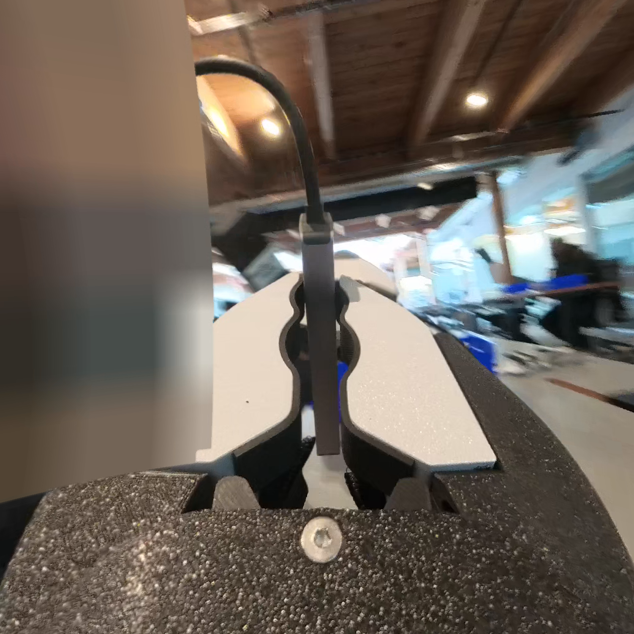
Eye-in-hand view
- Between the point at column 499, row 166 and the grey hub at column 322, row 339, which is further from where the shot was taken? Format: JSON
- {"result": "point at column 499, row 166"}
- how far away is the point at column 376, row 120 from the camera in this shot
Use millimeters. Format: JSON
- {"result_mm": 4449}
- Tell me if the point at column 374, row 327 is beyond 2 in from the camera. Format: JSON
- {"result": true}
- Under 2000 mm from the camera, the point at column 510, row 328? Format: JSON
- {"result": false}
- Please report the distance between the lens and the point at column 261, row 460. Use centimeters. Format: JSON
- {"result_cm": 6.8}
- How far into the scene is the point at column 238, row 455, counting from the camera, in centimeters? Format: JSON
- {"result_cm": 6.5}
